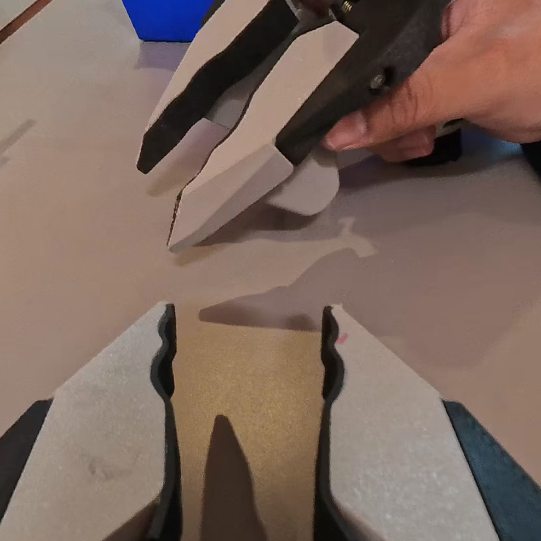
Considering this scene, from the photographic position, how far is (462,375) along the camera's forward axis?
6.80 inches

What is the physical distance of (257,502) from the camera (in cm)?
14.9

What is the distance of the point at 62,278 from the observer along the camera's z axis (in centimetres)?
23.6

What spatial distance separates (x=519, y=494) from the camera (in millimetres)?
69

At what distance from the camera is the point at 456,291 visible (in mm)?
199

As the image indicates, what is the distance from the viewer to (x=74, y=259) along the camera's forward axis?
24.4 cm

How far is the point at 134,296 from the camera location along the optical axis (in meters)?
0.22
